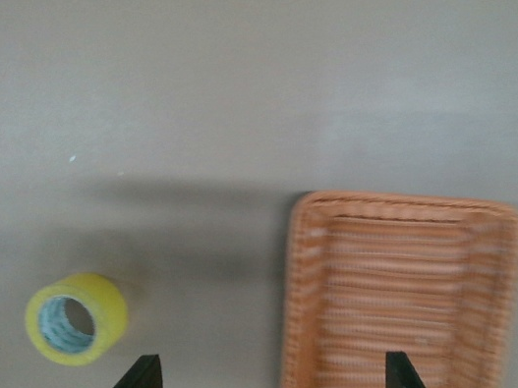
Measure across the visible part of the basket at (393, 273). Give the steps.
Real span: about 24.3 cm
Opposite edges: (285, 321), (508, 332)
Span in the image = sqrt((508 - 285)^2 + (332 - 321)^2) = 223 px
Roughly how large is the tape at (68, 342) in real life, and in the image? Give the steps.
Real span: about 10.5 cm
Opposite edges: (59, 281), (95, 359)
Span in the image = sqrt((95 - 59)^2 + (359 - 281)^2) = 86 px
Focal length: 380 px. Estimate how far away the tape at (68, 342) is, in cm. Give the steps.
Depth = focal length * real span / span in the image = 380 * 10.5 / 86 = 46.4 cm
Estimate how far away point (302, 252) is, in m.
0.422
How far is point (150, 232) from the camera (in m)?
0.485
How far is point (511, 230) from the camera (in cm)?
39.4
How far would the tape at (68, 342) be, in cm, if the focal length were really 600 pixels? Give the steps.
Depth = focal length * real span / span in the image = 600 * 10.5 / 86 = 73.3 cm
